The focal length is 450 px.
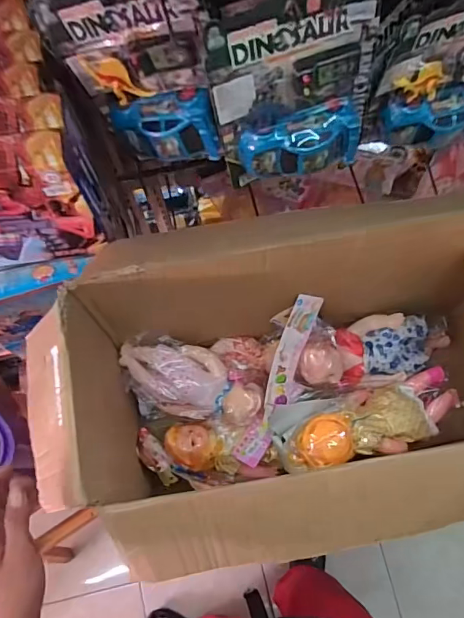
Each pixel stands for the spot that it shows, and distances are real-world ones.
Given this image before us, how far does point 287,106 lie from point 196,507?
50.6cm

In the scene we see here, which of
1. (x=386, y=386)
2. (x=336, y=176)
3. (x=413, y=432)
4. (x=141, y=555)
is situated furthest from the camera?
(x=336, y=176)

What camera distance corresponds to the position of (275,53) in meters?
0.588

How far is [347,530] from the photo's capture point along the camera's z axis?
50.1 centimetres

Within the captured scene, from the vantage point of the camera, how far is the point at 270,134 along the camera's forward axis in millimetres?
642

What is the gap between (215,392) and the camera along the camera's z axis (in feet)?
2.456

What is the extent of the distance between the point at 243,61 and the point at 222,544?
0.554m

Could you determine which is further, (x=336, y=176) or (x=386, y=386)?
(x=336, y=176)

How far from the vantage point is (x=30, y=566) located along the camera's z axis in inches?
15.91

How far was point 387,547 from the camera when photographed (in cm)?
127.2

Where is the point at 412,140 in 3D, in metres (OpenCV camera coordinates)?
(0.261, -0.227, 0.707)

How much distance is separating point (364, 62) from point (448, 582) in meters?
1.412

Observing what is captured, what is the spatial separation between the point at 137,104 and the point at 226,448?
1.679ft

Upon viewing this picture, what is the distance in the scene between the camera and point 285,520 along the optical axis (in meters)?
0.497

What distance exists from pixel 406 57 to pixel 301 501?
547mm

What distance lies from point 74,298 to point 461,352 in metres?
0.688

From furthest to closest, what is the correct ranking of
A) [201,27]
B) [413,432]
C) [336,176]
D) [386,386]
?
[336,176] → [386,386] → [413,432] → [201,27]

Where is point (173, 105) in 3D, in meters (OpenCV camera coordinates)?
(-0.070, -0.236, 0.638)

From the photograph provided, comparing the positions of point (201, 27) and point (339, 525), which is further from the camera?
point (201, 27)

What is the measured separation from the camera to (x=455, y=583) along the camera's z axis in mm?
1230

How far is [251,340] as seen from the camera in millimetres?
811

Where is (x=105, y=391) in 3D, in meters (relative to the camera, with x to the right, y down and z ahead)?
(-0.171, 0.120, 0.609)

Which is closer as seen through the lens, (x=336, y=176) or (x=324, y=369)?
(x=324, y=369)
